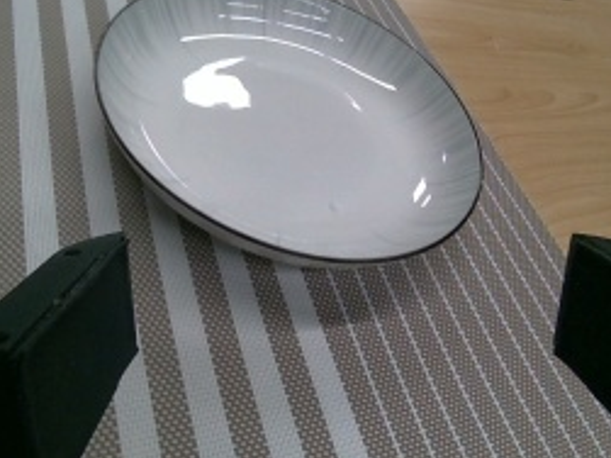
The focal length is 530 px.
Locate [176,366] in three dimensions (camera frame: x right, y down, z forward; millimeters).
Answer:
(-44, 47, 179)

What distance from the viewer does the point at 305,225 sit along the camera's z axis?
8.95 inches

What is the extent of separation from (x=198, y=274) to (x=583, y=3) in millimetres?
503

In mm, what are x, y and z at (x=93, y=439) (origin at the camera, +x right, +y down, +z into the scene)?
(-64, 63, 157)

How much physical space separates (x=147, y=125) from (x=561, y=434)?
0.216 meters

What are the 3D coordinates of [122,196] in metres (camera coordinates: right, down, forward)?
(-0.074, -0.013, 0.212)

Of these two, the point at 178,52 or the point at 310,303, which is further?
the point at 178,52

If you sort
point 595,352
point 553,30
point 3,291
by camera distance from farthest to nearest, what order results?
point 553,30 → point 3,291 → point 595,352

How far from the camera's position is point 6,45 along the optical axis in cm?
23.9

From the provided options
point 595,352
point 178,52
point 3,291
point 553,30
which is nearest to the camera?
point 595,352

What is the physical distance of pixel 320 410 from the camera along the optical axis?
0.186 meters

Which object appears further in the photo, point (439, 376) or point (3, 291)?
point (439, 376)

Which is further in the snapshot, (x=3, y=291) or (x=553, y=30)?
(x=553, y=30)

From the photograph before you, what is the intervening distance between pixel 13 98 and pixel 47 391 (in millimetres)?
197

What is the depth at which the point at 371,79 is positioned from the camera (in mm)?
294

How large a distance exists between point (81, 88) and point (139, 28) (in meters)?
0.038

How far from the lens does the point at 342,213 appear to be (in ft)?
0.775

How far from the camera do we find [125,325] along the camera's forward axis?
0.088 meters

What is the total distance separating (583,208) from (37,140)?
29.0 cm

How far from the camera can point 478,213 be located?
0.277 m

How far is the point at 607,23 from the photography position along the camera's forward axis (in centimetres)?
50.5

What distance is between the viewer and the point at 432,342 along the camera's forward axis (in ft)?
0.718

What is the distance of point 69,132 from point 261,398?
136 millimetres
